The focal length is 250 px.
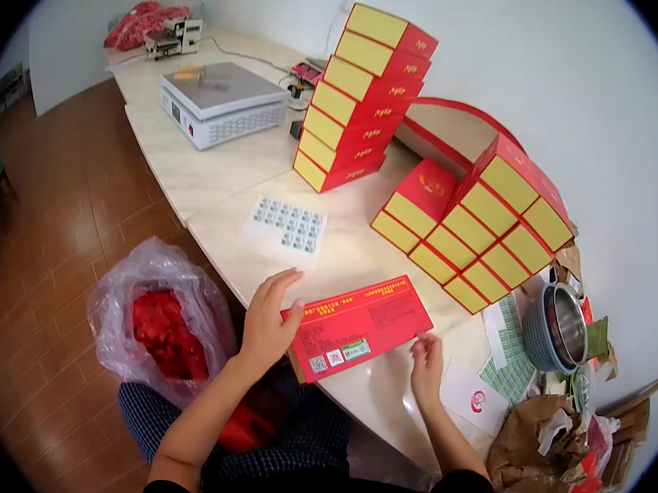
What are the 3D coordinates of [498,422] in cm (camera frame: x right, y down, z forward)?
(42.6, 44.5, 41.4)

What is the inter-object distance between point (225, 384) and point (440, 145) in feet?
2.582

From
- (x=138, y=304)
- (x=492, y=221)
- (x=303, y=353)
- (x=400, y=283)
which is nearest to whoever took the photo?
(x=303, y=353)

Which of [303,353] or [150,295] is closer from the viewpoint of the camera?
[303,353]

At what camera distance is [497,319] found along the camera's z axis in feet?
1.941

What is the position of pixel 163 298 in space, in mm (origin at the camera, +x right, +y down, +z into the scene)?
(-662, 207, 842)

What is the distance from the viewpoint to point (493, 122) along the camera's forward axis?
1010mm

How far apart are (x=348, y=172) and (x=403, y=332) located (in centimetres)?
43.9

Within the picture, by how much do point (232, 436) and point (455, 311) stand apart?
2.109ft

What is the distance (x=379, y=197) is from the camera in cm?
71.8

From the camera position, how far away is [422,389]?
1.107ft

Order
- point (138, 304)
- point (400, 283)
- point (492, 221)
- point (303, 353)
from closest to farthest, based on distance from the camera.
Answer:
point (303, 353)
point (400, 283)
point (492, 221)
point (138, 304)

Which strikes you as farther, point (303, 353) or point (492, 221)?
point (492, 221)

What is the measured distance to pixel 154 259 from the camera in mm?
598

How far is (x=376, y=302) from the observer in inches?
17.15

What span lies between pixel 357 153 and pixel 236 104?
15.02 inches

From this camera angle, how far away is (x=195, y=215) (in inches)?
20.25

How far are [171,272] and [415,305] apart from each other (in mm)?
609

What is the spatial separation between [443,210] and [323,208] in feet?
0.943

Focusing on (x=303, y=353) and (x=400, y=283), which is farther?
(x=400, y=283)

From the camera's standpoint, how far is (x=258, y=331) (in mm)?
303

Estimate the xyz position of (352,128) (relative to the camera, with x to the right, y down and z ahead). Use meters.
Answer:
(0.050, -0.261, 0.516)

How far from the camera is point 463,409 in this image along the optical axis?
420mm
